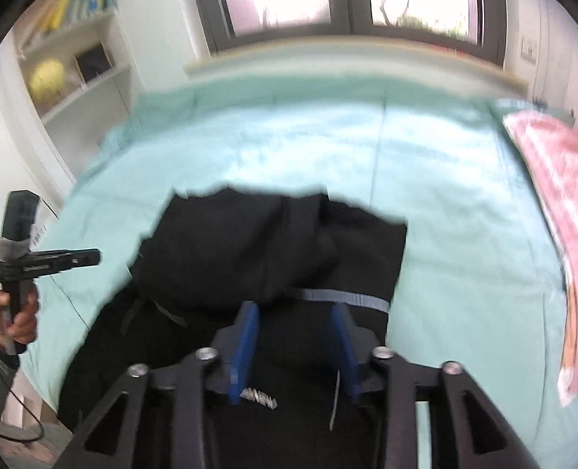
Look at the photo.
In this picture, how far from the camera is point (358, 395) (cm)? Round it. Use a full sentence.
Measured from the camera, point (358, 395) is 6 cm away.
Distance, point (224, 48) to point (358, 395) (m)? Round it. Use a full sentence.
The direct distance between point (224, 48) and point (358, 395) works out to 1.08 m.
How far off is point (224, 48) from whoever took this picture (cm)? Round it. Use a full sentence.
Point (224, 48) appears at a camera distance of 72 cm.
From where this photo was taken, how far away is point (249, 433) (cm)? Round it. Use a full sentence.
The camera sees point (249, 433) at a depth of 19 cm.
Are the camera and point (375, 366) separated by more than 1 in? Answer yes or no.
yes
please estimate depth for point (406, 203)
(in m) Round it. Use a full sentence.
Point (406, 203) lies at roughly 0.38 m from the camera.
